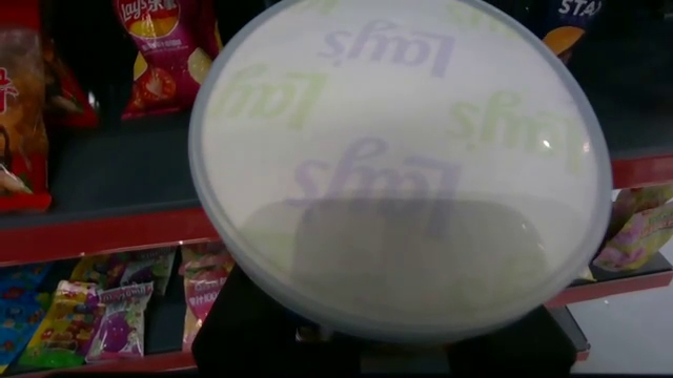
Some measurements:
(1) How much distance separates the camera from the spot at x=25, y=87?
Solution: Approx. 39 centimeters.
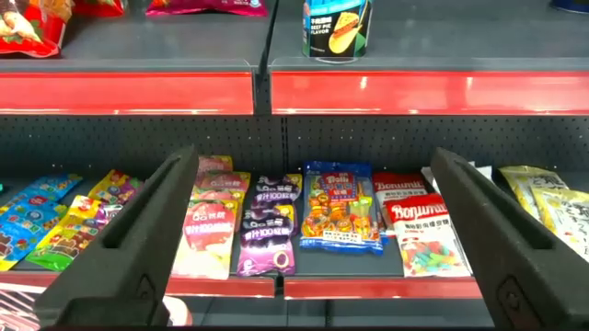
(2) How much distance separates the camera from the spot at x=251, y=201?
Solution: Approx. 68 centimeters.
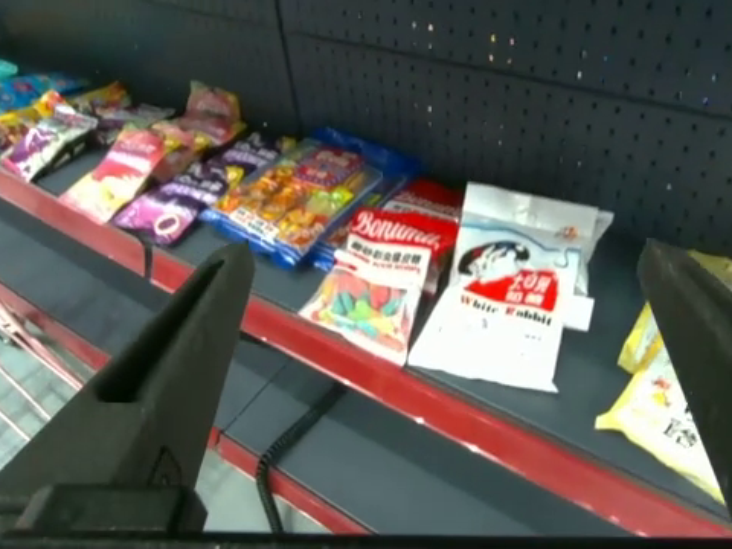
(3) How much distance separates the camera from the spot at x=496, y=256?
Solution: Approx. 51 centimeters.
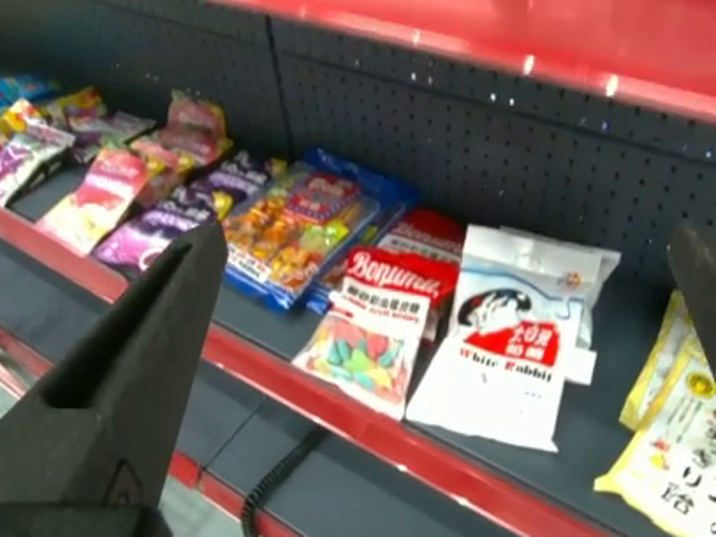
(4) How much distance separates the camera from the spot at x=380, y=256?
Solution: Approx. 65 centimeters.
